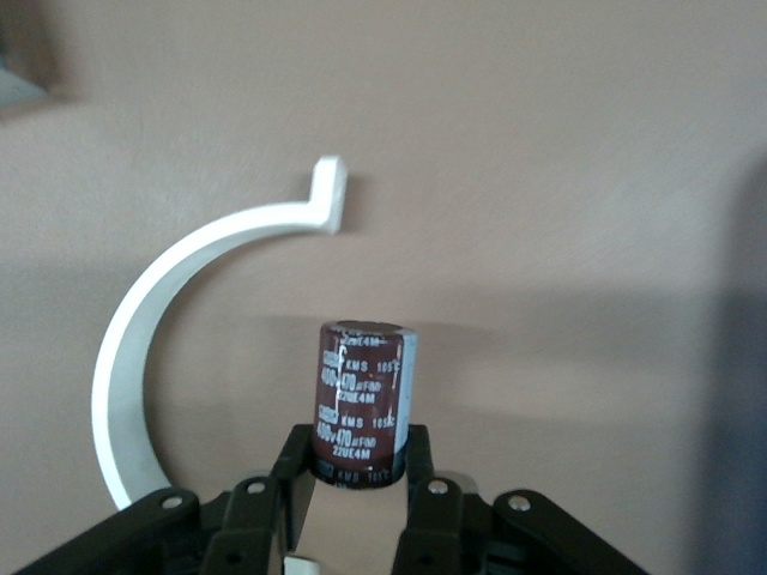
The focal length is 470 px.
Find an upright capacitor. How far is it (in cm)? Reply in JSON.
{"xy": [363, 403], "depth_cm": 13.3}
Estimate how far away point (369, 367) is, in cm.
13.2
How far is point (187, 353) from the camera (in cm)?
20.5
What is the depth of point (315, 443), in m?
0.141
